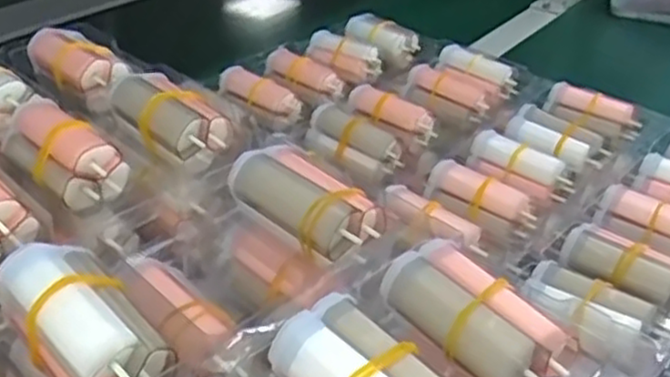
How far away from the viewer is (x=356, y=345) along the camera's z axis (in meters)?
0.232

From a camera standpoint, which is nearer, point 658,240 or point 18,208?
point 18,208

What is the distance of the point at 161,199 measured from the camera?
1.158 ft

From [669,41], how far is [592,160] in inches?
20.08

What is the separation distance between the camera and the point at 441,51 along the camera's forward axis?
60.1cm

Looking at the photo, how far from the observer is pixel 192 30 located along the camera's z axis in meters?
1.768

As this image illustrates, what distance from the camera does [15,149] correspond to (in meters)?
0.348

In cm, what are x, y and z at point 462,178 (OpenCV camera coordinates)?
(7.8, -0.6, 43.8)

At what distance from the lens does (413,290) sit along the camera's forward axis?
25.9 cm

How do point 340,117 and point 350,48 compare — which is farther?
point 350,48

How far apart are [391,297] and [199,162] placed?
137mm

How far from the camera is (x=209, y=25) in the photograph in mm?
1803

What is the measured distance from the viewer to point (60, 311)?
0.240 m

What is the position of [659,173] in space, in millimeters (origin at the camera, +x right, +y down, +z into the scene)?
(208, -10, 458)

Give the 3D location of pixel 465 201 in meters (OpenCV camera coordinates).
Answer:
(0.078, 0.008, 0.430)

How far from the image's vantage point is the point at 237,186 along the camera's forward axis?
0.316m

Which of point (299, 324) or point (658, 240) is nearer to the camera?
point (299, 324)

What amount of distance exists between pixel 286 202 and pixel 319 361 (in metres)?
0.090

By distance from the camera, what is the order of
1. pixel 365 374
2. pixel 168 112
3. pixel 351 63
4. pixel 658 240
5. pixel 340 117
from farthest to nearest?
pixel 351 63 > pixel 340 117 > pixel 658 240 > pixel 168 112 > pixel 365 374

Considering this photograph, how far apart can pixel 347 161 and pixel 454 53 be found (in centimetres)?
17.7

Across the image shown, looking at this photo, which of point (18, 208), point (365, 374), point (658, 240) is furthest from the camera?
point (658, 240)

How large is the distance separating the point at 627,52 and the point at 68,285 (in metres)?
0.839

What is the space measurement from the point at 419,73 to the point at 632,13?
45.9 centimetres
